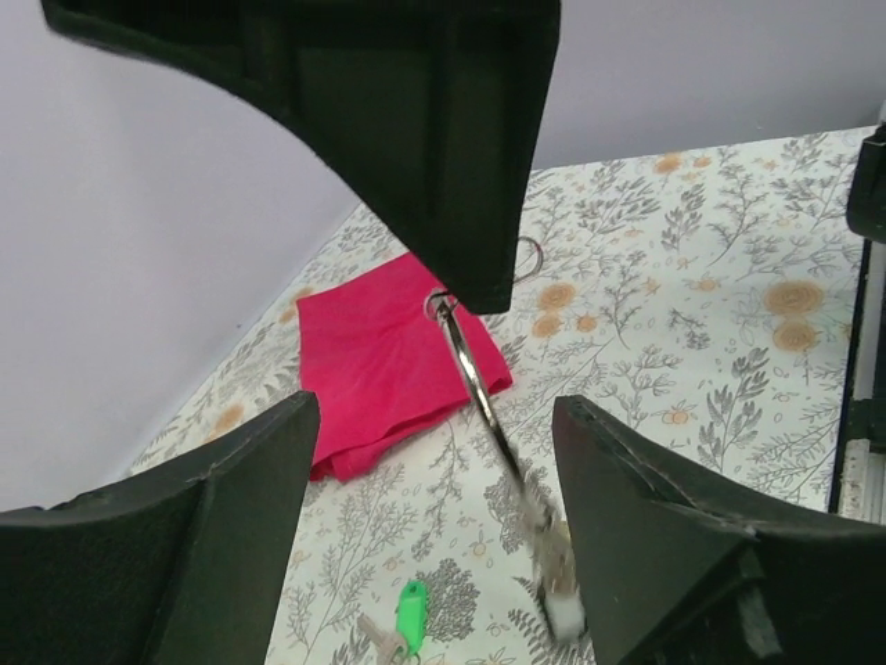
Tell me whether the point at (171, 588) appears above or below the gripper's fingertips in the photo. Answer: below
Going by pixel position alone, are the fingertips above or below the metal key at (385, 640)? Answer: above
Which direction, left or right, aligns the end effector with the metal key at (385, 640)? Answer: left
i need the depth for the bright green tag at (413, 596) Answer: about 38 centimetres
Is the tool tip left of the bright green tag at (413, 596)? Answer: nope
